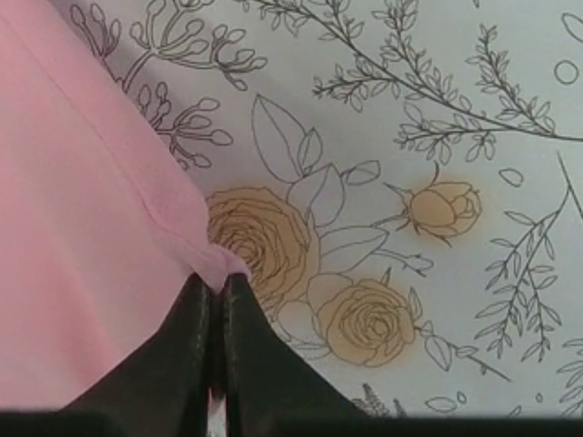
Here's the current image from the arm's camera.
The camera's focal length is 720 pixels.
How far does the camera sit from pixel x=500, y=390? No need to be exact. Somewhere near 22cm.
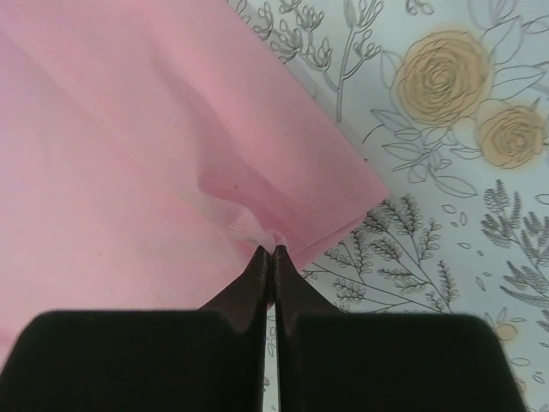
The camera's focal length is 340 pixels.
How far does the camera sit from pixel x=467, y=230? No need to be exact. Somewhere near 16cm.
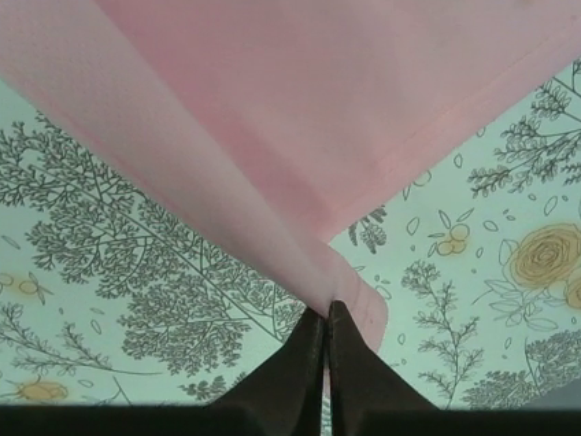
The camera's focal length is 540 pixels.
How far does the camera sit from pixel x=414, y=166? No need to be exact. Somewhere near 21cm.
